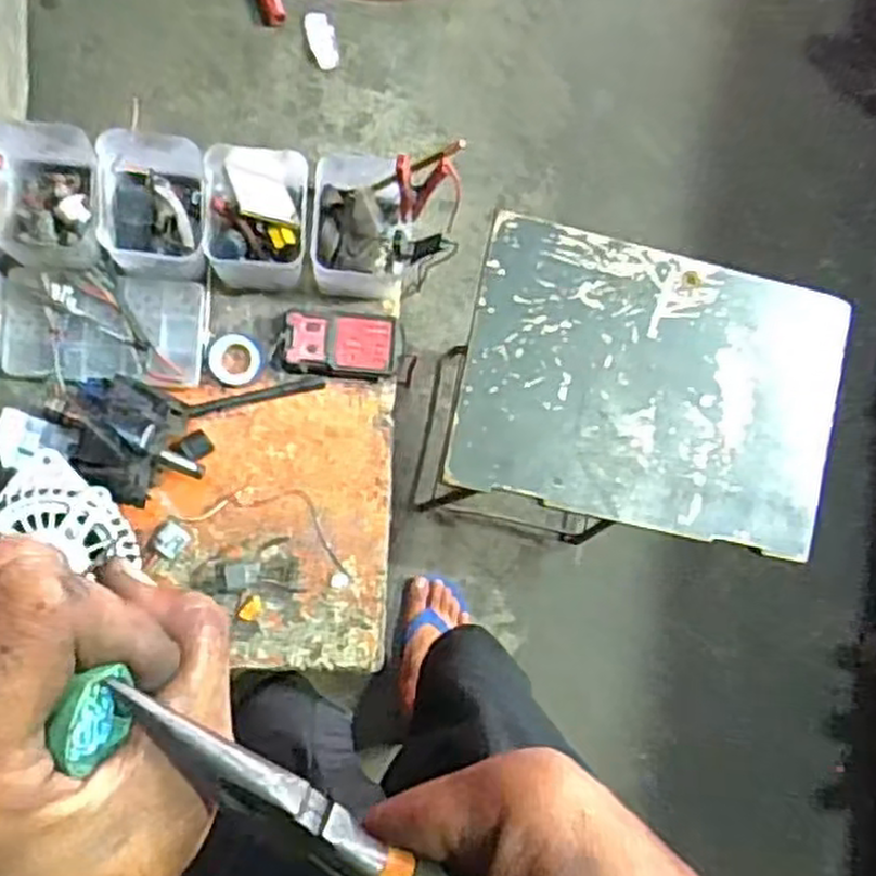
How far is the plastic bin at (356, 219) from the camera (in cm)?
80.2
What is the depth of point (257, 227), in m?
0.752
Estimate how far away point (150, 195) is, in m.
0.736
